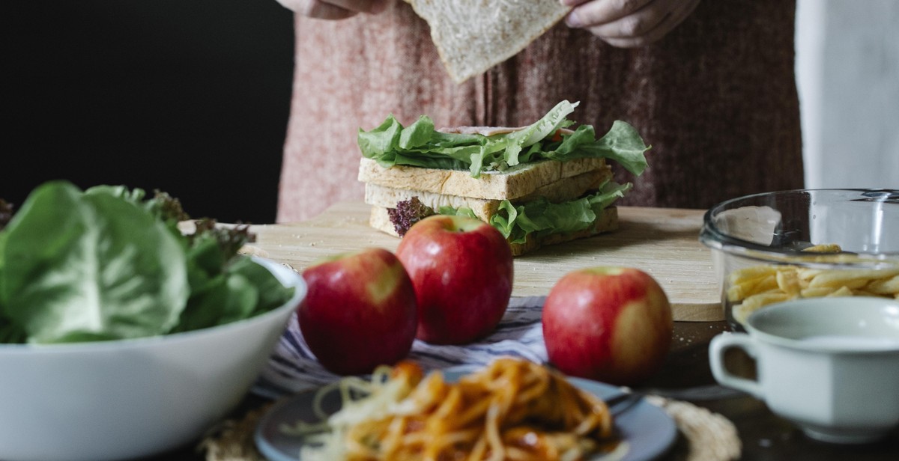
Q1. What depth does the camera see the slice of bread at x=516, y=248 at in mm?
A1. 920 millimetres.

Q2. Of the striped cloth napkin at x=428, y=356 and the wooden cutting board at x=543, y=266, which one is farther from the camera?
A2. The wooden cutting board.

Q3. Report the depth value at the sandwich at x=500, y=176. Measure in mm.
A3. 914 millimetres.

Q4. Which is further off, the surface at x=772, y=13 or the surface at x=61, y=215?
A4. The surface at x=772, y=13.

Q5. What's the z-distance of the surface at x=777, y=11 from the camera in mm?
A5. 1110 millimetres.

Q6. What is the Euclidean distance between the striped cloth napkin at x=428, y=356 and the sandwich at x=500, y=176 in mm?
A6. 232 millimetres.

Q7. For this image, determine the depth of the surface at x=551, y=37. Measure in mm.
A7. 1066 millimetres.

